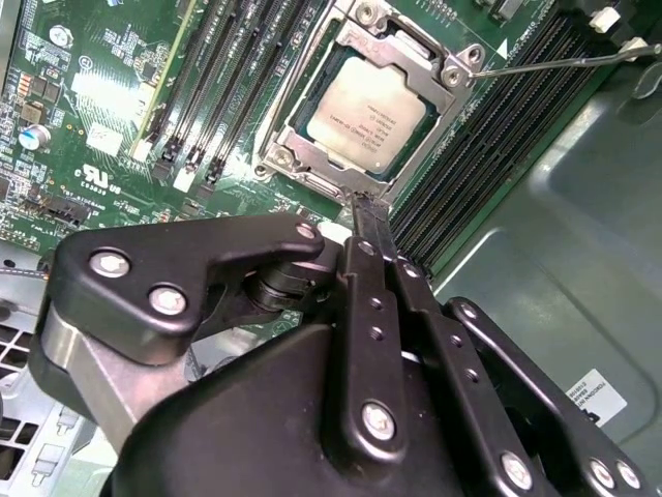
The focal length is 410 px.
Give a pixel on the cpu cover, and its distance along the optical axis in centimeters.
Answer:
[292, 155], 18.8 centimeters

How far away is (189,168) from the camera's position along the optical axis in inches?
6.99

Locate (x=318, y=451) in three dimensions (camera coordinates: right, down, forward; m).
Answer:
(-0.002, 0.032, 0.063)

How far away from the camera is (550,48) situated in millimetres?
180

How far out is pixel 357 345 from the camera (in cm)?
8.0

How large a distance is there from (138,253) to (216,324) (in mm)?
30

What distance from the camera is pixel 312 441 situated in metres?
0.07

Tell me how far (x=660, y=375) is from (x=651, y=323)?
17mm

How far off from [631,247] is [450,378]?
0.383 ft

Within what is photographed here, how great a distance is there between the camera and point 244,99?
0.18 m

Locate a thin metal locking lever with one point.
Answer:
[559, 64]

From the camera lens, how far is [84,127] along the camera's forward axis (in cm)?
17.8

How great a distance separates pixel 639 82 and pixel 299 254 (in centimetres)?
17.6

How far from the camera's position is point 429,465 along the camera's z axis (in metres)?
0.07

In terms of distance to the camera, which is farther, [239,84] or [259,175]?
[259,175]

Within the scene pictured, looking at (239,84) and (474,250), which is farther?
(474,250)

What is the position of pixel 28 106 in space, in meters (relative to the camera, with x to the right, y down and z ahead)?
(-0.124, -0.057, 0.166)

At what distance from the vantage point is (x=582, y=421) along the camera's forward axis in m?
0.09

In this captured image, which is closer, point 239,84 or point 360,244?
point 360,244
